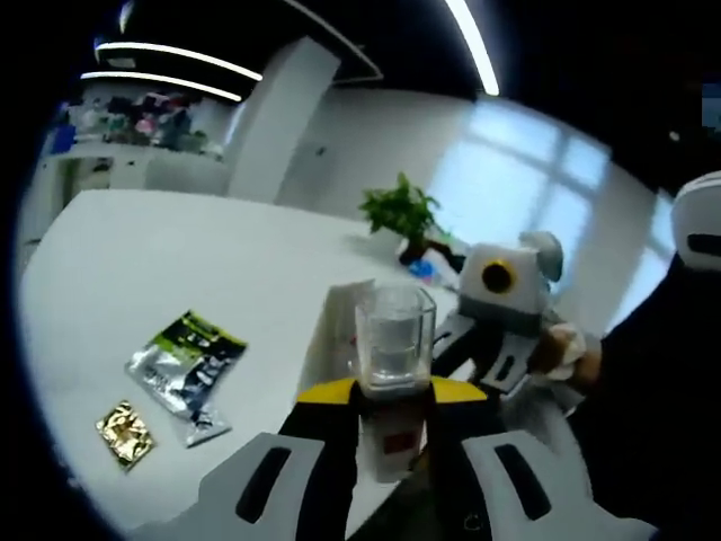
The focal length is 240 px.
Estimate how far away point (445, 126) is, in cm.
223.0
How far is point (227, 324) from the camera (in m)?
0.30
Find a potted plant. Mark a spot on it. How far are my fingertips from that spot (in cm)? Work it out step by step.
Where the fingertips would meet: at (379, 369), depth ≈ 12.4 cm
Potted plant: at (399, 209), depth ≈ 104.8 cm
Ahead = object depth - fingertip depth = 104.8 - 12.4 = 92.4 cm
Right of the fingertips ≈ 7.2 cm
Down from the fingertips ≈ -35.9 cm
Straight-line distance = sqrt(ahead^2 + right^2 + down^2) = sqrt(92.4^2 + 7.2^2 + (-35.9)^2) = 99.4 cm
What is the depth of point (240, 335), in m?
0.30
